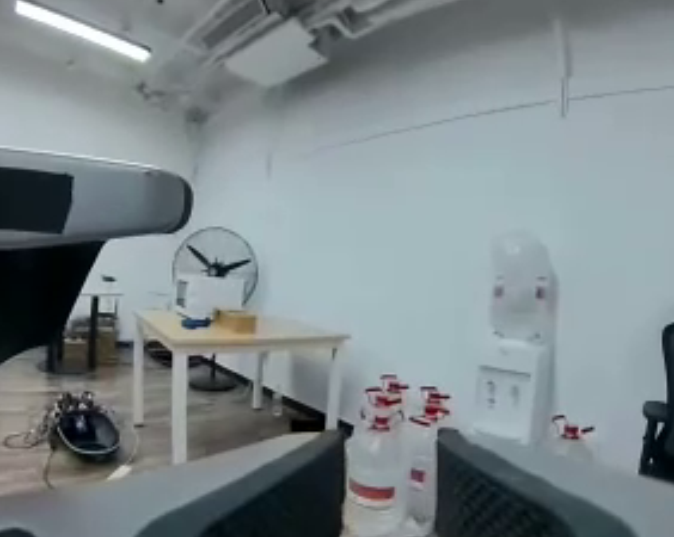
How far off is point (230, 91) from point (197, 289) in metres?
3.058

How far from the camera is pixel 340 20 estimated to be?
2.135 m

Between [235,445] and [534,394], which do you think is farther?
[235,445]

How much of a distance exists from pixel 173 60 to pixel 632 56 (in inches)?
156.95

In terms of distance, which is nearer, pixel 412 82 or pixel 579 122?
pixel 579 122

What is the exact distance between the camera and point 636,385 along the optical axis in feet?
4.005

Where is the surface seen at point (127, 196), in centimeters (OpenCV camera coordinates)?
(-6.9, -2.3, 11.2)

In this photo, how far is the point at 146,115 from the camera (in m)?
4.029

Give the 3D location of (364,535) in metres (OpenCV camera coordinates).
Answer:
(0.080, 1.096, 1.283)

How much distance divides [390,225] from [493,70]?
1165 mm

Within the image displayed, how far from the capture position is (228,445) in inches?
81.09

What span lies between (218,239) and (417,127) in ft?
6.372

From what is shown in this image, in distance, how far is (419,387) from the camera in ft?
6.540

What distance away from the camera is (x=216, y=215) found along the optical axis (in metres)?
3.988

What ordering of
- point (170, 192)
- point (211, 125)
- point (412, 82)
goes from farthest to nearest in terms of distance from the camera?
1. point (211, 125)
2. point (412, 82)
3. point (170, 192)

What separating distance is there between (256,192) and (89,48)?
2410 millimetres

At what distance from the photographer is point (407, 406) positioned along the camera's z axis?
169.8 cm

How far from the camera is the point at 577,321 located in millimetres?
1442

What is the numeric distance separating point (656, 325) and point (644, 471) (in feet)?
2.147

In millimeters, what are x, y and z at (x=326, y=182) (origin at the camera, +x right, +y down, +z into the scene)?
(-92, -664, 2747)

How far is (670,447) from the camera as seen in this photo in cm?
94.6

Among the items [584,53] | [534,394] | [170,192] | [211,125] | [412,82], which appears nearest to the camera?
[170,192]

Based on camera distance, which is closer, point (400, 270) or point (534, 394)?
point (534, 394)
